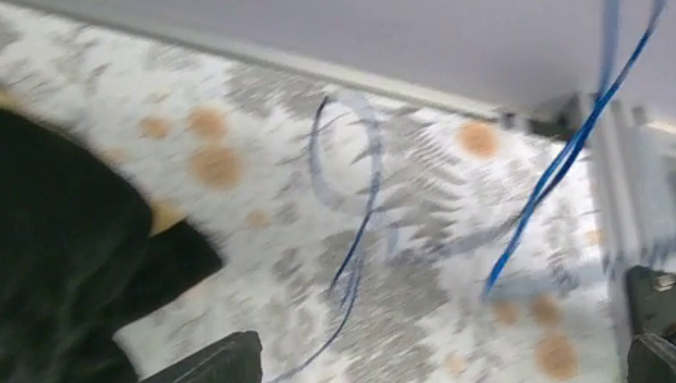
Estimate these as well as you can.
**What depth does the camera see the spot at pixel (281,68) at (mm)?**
Around 595 millimetres.

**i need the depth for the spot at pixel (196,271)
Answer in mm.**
Around 451 millimetres.

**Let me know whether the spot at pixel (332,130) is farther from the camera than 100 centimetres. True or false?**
False.

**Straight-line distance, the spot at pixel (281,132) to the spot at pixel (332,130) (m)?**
Around 0.043 metres.

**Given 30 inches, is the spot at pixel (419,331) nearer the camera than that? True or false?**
True.

